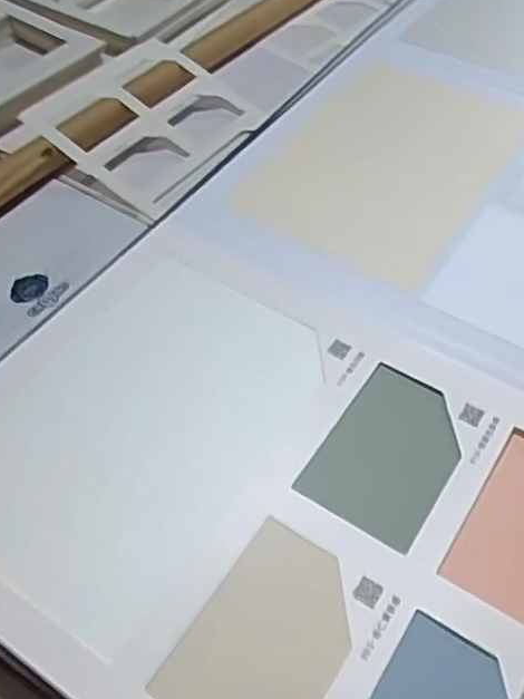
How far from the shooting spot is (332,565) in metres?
0.35

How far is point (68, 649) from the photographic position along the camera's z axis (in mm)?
333

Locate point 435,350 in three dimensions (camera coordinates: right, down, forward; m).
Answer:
(0.108, 0.001, 0.430)

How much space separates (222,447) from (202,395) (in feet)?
0.12

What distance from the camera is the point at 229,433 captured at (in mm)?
400

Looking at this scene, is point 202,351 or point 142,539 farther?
point 202,351

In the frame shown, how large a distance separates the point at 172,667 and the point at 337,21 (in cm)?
106.9

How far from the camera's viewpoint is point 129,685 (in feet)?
1.06

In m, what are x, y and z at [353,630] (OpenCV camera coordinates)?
(0.044, 0.134, 0.334)

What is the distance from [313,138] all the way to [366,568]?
359mm

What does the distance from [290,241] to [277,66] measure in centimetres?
66.9

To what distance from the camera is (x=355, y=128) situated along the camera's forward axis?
1.891 ft

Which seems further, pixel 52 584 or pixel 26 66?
pixel 26 66

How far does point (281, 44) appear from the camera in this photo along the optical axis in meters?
1.09

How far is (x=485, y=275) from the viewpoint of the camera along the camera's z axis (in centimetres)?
46.2

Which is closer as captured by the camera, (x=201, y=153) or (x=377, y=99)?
(x=377, y=99)

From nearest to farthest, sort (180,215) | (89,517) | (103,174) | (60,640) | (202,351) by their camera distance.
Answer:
(60,640) → (89,517) → (202,351) → (180,215) → (103,174)

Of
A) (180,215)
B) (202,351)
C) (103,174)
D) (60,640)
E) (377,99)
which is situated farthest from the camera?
(103,174)

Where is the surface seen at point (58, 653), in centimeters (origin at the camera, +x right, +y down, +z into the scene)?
(-9.4, 14.1, 33.1)

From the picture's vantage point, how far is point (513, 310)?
0.44 m

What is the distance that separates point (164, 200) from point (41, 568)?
1.978 feet

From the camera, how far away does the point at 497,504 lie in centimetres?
39.5

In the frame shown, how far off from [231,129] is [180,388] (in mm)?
644
